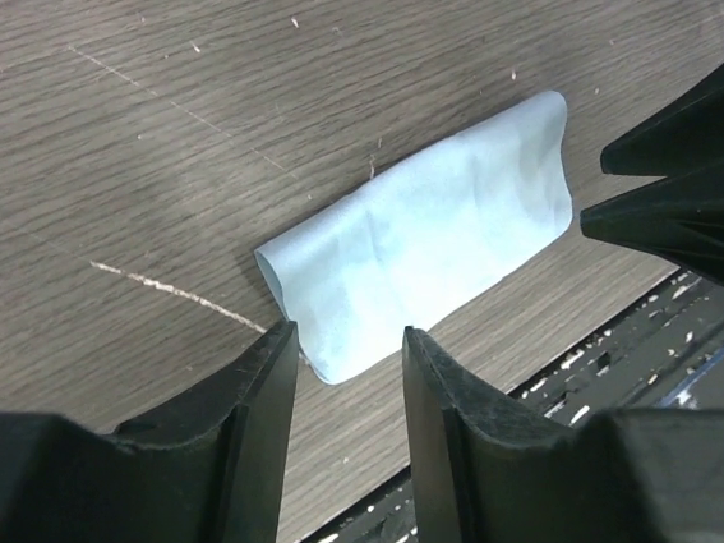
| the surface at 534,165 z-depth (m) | 0.211 |
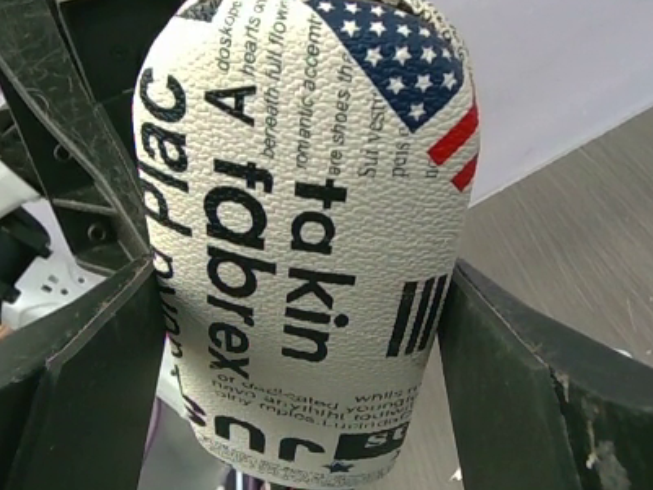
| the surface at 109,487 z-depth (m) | 0.107 |
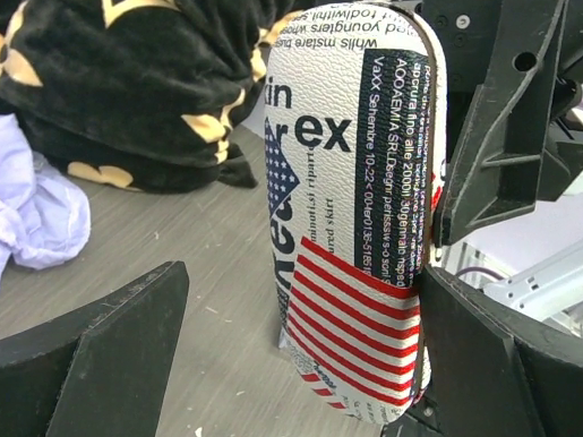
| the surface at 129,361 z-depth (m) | 0.101 |
